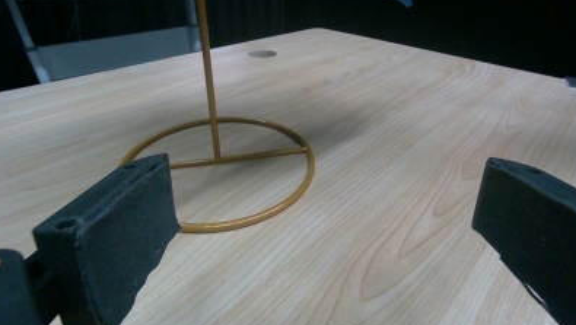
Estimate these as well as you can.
Given the surface at (x=83, y=59) and the surface at (x=56, y=146), return the one closer to the camera. Answer: the surface at (x=56, y=146)
Camera distance of the small round grommet? Answer: about 55.6 cm
Depth to the surface at (x=315, y=32), please. Answer: about 69.7 cm
